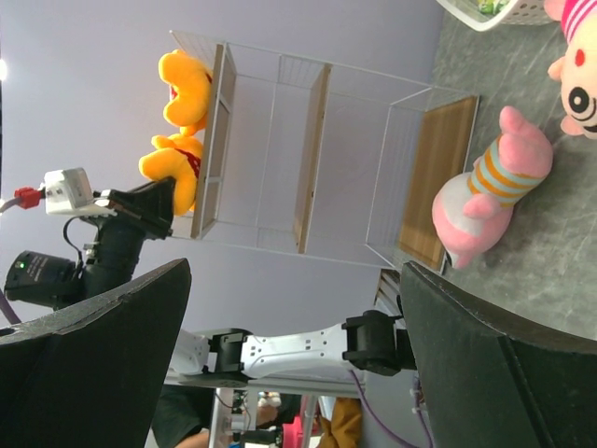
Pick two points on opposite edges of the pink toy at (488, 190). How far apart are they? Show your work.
Real span ~ 17.5 cm
Endpoints: (444, 247), (537, 128)
Span in pixels = sqrt((537 - 444)**2 + (247 - 128)**2) = 151 px
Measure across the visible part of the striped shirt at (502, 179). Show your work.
Real span ~ 6.2 cm
Endpoints: (480, 159), (521, 197)
Span in pixels = sqrt((521 - 480)**2 + (197 - 159)**2) = 56 px
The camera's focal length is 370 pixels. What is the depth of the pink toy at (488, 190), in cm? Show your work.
Depth = focal length * real span / span in pixels = 370 * 17.5 / 151 = 42.9 cm
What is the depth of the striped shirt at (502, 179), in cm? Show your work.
Depth = focal length * real span / span in pixels = 370 * 6.2 / 56 = 41.0 cm
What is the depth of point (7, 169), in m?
0.743
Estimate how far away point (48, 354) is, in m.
0.069
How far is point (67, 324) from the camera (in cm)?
8.1
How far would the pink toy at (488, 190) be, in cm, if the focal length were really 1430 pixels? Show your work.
Depth = focal length * real span / span in pixels = 1430 * 17.5 / 151 = 165.7 cm
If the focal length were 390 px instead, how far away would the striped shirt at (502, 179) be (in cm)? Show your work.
Depth = focal length * real span / span in pixels = 390 * 6.2 / 56 = 43.2 cm
